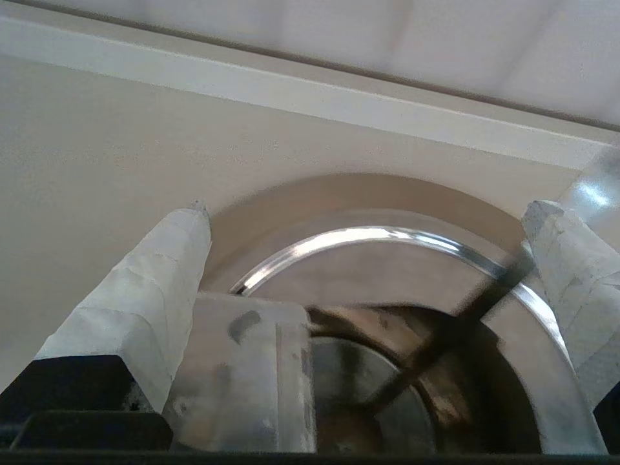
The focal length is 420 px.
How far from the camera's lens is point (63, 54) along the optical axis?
0.26 m

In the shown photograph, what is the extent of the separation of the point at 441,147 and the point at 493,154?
3.7 centimetres

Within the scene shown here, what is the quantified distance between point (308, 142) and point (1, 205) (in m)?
0.17

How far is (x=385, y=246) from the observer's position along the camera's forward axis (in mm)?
232

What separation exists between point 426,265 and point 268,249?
0.09m

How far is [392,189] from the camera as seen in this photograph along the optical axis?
0.815ft

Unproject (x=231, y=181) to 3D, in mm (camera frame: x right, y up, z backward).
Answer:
(-44, 29, -243)

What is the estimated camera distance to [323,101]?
268 mm

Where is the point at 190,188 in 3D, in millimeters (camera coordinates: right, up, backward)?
(-67, 24, -239)

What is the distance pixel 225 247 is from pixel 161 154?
6.9cm

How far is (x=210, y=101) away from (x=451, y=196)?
0.16 metres

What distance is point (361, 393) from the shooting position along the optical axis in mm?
206

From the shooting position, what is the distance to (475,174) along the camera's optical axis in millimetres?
264

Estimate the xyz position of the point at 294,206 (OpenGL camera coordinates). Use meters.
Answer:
(-0.009, 0.015, -0.238)

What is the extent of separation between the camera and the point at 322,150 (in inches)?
10.15

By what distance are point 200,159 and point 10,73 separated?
0.414 ft

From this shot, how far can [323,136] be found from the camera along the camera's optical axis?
263mm

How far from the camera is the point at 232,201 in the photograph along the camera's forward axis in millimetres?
238
